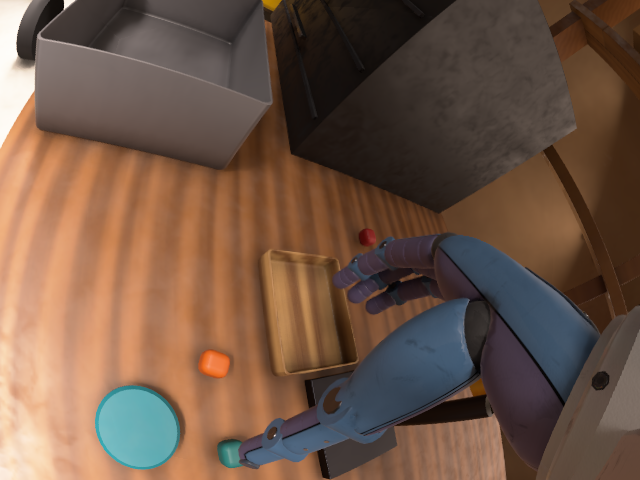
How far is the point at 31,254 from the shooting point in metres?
0.22

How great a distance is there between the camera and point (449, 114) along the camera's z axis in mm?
530

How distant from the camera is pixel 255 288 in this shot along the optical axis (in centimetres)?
39.9

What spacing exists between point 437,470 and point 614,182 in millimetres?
1442

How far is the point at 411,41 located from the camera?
1.219ft

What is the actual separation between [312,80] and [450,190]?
51.3cm

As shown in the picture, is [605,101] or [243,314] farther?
[605,101]

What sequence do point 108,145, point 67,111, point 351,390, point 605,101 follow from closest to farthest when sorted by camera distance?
point 351,390 → point 67,111 → point 108,145 → point 605,101

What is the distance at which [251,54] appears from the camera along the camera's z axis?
1.547 ft

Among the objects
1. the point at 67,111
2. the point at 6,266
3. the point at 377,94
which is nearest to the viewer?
the point at 6,266

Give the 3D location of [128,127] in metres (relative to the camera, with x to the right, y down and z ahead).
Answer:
(-0.253, -0.149, 0.317)

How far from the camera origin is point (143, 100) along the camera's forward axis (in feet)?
0.95

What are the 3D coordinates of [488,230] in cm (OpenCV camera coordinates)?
(91.4, -5.2, 143.5)

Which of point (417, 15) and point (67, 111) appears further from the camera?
point (417, 15)

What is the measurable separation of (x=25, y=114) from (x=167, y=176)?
26.1 cm

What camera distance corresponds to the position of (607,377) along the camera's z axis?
1.28 inches

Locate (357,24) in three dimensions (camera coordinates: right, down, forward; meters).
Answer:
(0.073, -0.419, 0.470)

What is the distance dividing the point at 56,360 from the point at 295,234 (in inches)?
15.46

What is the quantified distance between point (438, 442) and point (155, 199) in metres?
0.68

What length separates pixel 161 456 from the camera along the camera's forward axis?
0.21 metres

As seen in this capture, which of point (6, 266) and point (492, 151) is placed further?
point (492, 151)

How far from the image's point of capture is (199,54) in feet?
1.75

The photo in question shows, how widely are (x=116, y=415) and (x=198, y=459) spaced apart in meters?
0.10
